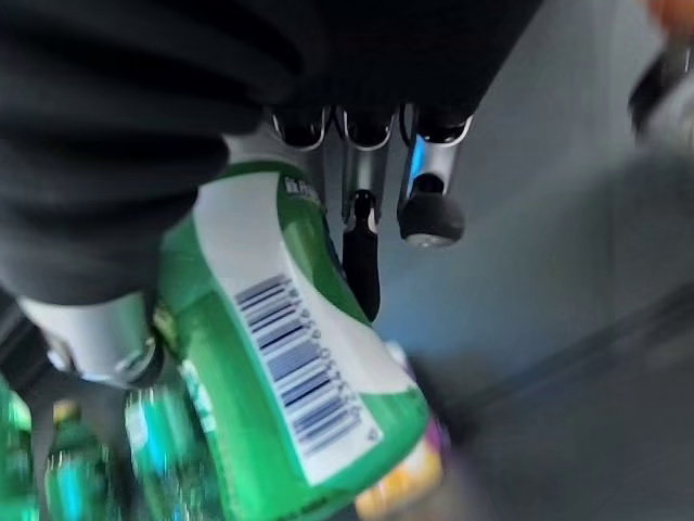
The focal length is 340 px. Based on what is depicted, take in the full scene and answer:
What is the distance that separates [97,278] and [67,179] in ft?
0.077

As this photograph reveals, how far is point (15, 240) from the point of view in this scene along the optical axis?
5.6cm

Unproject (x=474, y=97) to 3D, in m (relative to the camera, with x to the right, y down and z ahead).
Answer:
(0.033, -0.041, 0.079)

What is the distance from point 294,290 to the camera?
88mm

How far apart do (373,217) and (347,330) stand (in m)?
0.067

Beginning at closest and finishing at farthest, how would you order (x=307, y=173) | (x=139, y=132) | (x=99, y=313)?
(x=139, y=132) < (x=99, y=313) < (x=307, y=173)

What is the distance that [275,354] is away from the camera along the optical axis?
0.270ft

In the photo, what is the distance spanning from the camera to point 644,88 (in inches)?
7.54

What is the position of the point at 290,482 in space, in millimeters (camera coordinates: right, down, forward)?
(-9, 45, 75)

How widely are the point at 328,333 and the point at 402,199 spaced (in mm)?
65

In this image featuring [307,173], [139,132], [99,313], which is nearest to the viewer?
[139,132]

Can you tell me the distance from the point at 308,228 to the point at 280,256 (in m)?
0.013

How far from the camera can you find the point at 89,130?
4.7 cm

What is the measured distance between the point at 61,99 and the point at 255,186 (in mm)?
53

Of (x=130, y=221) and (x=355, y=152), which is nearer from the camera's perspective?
(x=130, y=221)

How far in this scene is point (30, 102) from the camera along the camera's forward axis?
4.3 centimetres

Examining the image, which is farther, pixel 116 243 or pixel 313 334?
pixel 313 334

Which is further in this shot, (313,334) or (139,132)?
(313,334)

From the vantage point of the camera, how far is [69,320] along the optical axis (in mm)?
72

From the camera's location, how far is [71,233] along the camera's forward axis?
0.057 meters

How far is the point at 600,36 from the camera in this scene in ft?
0.933

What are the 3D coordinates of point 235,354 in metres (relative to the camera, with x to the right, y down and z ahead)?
(-0.023, 0.019, 0.083)

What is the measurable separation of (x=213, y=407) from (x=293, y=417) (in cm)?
2.0
